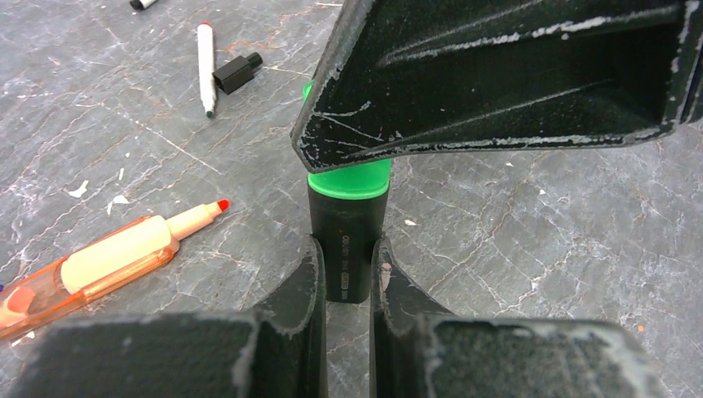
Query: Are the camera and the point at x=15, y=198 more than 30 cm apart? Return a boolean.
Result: False
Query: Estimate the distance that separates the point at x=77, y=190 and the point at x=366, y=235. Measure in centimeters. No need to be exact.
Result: ~17 cm.
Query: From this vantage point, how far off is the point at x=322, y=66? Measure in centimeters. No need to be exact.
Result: ~8 cm.
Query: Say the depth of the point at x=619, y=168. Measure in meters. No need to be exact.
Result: ~0.21 m.
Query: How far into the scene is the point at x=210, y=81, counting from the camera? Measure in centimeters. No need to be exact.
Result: ~23 cm.
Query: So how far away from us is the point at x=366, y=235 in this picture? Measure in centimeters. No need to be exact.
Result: ~13 cm.
